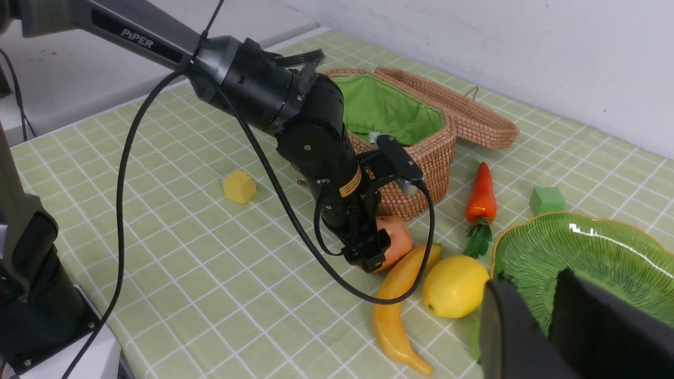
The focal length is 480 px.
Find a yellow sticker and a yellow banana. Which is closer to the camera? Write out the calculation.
Yellow sticker: at (349, 187), depth: about 47.4 cm
Yellow banana: at (389, 330), depth: about 53.4 cm
Compare the depths: 47.4 < 53.4
Answer: yellow sticker
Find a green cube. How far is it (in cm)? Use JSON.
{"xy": [546, 201], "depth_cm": 68.4}
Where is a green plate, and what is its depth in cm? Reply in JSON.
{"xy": [612, 254], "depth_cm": 62.7}
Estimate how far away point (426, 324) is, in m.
0.571
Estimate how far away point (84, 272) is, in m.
0.644
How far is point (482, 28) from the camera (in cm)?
94.1
